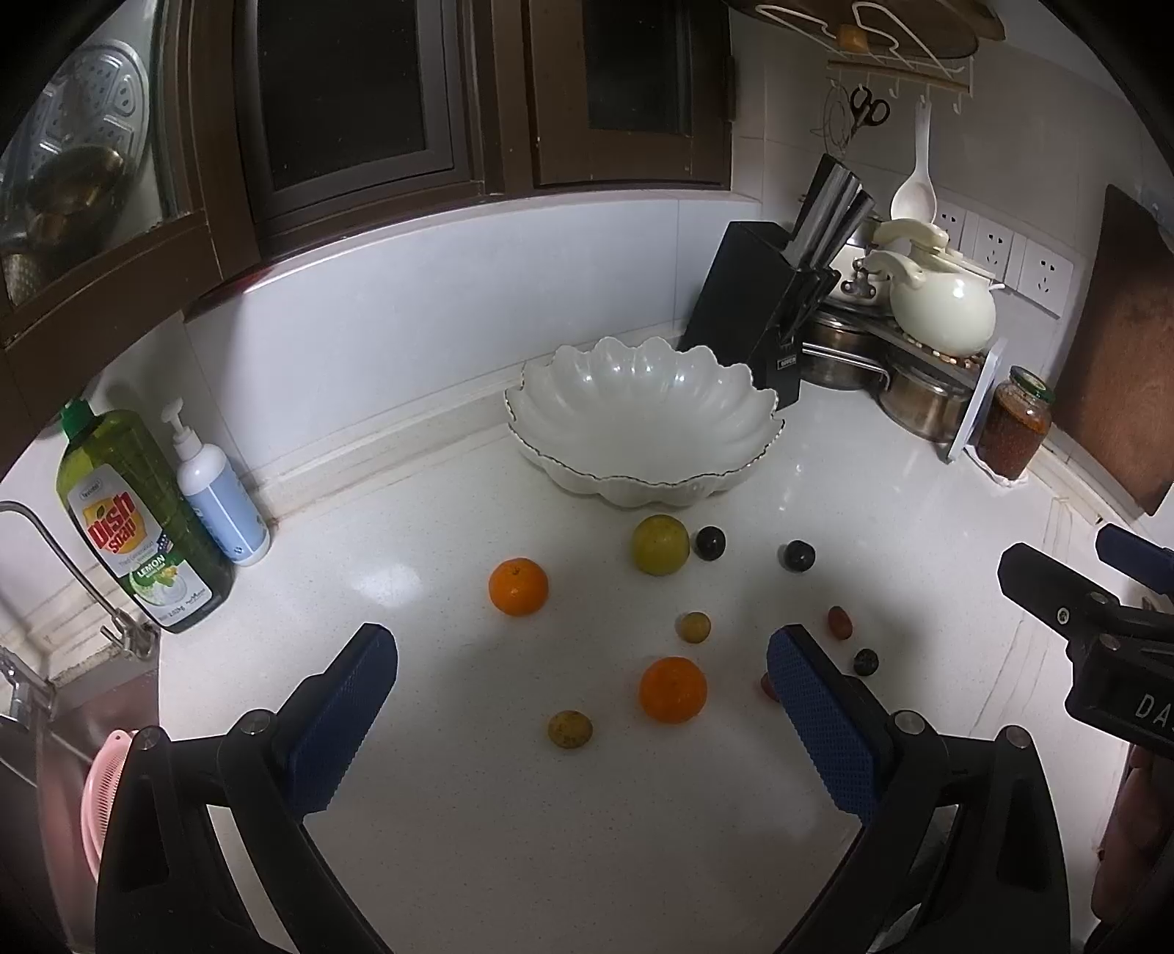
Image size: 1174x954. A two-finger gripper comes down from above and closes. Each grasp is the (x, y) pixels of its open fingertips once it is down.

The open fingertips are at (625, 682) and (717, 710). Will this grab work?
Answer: Yes

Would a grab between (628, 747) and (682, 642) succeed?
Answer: Yes

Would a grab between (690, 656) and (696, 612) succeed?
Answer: Yes

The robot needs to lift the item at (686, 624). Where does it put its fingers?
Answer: [[673, 625], [715, 639]]

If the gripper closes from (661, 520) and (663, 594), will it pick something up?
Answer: Yes

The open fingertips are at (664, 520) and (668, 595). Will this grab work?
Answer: Yes

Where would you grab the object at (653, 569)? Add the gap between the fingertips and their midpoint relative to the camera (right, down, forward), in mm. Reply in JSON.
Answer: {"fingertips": [[627, 524], [712, 572]], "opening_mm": 87, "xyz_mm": [72, 42, 374]}

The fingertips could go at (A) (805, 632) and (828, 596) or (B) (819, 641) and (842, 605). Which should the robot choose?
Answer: B

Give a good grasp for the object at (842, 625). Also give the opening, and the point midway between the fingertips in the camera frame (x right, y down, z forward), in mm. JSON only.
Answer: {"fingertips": [[814, 638], [858, 616]], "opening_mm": 51, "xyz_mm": [205, 104, 312]}

